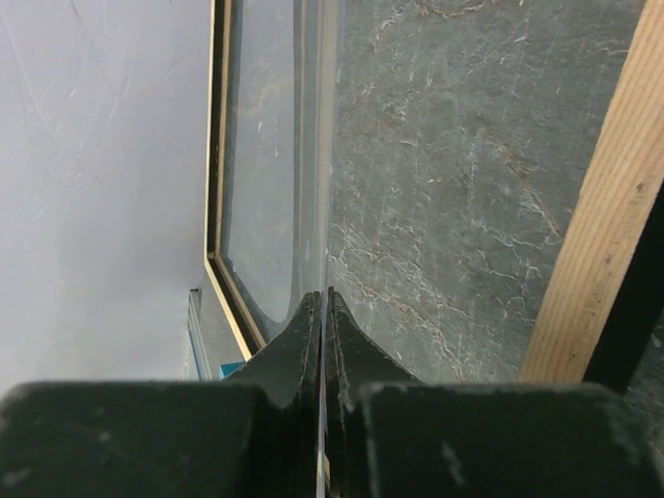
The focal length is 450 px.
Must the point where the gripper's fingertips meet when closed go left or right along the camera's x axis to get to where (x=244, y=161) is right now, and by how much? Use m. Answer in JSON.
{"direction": "left", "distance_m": 0.077}

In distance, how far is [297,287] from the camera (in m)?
0.308

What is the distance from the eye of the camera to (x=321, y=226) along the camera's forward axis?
0.267 metres

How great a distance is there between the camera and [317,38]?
0.853 feet

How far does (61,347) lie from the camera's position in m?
0.717

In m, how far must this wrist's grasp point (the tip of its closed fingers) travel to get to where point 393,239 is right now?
0.061

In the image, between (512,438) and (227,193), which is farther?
(227,193)

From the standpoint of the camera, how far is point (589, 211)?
3.73 inches

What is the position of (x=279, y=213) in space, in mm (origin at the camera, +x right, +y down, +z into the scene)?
(-39, -26, 331)

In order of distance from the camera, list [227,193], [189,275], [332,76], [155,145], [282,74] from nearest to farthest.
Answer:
[332,76]
[282,74]
[227,193]
[155,145]
[189,275]

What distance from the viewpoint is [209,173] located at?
467 millimetres

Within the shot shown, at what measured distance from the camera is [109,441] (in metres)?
0.031

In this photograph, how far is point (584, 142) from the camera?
11.6 centimetres

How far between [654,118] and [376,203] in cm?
13.3

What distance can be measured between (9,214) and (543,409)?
0.697 m

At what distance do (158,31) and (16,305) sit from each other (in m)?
0.443

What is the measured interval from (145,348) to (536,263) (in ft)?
2.560

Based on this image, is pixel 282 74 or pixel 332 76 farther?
pixel 282 74

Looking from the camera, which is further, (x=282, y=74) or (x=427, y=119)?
(x=282, y=74)

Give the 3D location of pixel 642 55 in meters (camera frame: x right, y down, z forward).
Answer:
(0.058, -0.036, 0.084)

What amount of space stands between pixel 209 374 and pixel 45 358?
31.1cm

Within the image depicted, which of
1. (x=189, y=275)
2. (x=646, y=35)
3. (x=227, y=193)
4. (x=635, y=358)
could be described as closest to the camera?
(x=646, y=35)

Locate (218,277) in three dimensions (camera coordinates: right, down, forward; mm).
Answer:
(-117, 29, 459)

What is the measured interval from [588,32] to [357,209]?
12.9cm

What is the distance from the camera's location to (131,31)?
20.27 inches

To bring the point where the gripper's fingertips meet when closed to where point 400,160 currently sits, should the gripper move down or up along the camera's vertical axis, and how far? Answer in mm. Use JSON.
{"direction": "up", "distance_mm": 55}

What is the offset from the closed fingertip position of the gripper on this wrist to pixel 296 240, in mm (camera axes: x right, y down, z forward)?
(-21, -23, 153)
